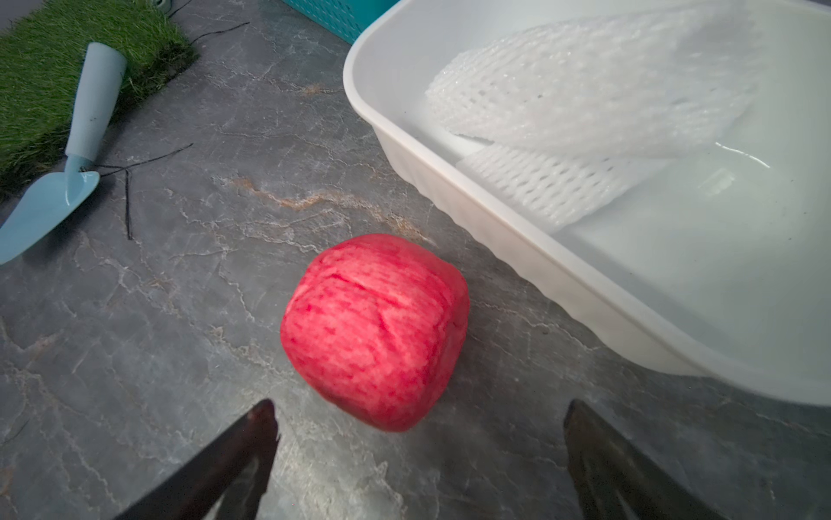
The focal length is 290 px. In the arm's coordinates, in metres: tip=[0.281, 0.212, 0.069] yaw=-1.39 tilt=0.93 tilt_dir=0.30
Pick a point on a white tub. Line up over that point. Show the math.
White tub: pixel (690, 273)
Where the gripper would land: (419, 418)
Error right in the image: about 0.133 m
Error up in the image: about 0.062 m
Image right, in the arm's axes = (cos(yaw), sin(yaw)) = (cos(-1.39), sin(-1.39)) = (0.180, -0.984)
Image up, in the arm's axes = (-sin(yaw), cos(yaw)) = (0.984, 0.180)
Move = error right * image right + error up * image up = 0.133 * (0.180, -0.984) + 0.062 * (0.984, 0.180) = (0.085, -0.120) m
Target = tip + move = (0.281, 0.212) + (0.085, -0.120) = (0.366, 0.092) m
Distance to move = sqrt(0.085^2 + (-0.120)^2) = 0.147 m
Lined up already (within 0.02 m)? 0.147 >= 0.02, so no
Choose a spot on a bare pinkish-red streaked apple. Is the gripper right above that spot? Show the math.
Bare pinkish-red streaked apple: pixel (373, 327)
Where the gripper would land: (419, 418)
Error right in the image: about -0.012 m
Error up in the image: about 0.025 m
Image right, in the arm's axes = (cos(yaw), sin(yaw)) = (cos(-1.39), sin(-1.39)) = (0.180, -0.984)
Image up, in the arm's axes = (-sin(yaw), cos(yaw)) = (0.984, 0.180)
Move = error right * image right + error up * image up = -0.012 * (0.180, -0.984) + 0.025 * (0.984, 0.180) = (0.022, 0.016) m
Target = tip + move = (0.281, 0.212) + (0.022, 0.016) = (0.303, 0.228) m
Distance to move = sqrt(0.022^2 + 0.016^2) = 0.027 m
Lined up (within 0.02 m)? 0.027 >= 0.02, so no
